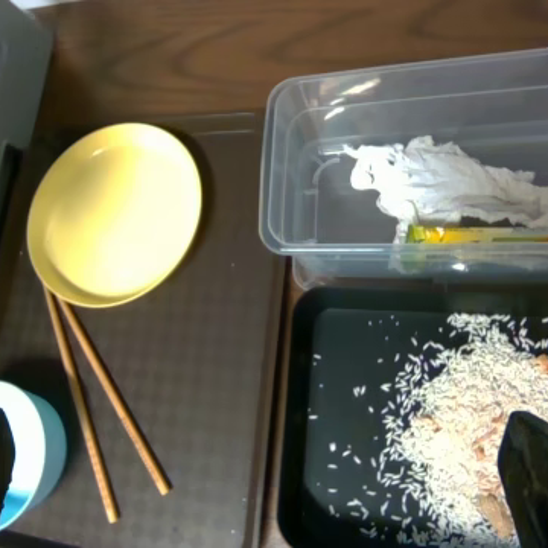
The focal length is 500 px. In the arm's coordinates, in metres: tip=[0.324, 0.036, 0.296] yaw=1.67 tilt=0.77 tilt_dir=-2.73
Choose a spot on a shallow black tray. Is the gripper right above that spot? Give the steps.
Shallow black tray: pixel (334, 334)
Spot straight below the gripper: (366, 432)
Offset right in the image ≈ -0.021 m
Offset up in the image ≈ 0.075 m
Image right, in the arm's axes = (cos(yaw), sin(yaw)) = (cos(1.67), sin(1.67)) = (-0.099, 0.995)
Image up, in the arm's axes = (-sin(yaw), cos(yaw)) = (-0.995, -0.099)
Move = offset right · image right + offset up · image up = -0.021 · (-0.099, 0.995) + 0.075 · (-0.995, -0.099) = (-0.073, -0.028) m
Goal = tip + move = (0.324, 0.036) + (-0.073, -0.028) = (0.251, 0.008) m
Length of the move = √((-0.073)² + (-0.028)²) = 0.078 m
Lined up (within 0.02 m)? 0.078 ≥ 0.02, so no
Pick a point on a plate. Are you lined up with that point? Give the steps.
Plate: pixel (113, 218)
Spot straight below the gripper: (366, 432)
Offset right in the image ≈ -0.229 m
Offset up in the image ≈ 0.199 m
Image right, in the arm's axes = (cos(yaw), sin(yaw)) = (cos(1.67), sin(1.67)) = (-0.099, 0.995)
Image up, in the arm's axes = (-sin(yaw), cos(yaw)) = (-0.995, -0.099)
Move = offset right · image right + offset up · image up = -0.229 · (-0.099, 0.995) + 0.199 · (-0.995, -0.099) = (-0.175, -0.248) m
Goal = tip + move = (0.324, 0.036) + (-0.175, -0.248) = (0.149, -0.212) m
Length of the move = √((-0.175)² + (-0.248)²) = 0.304 m
Lined up (within 0.02 m)? 0.304 ≥ 0.02, so no
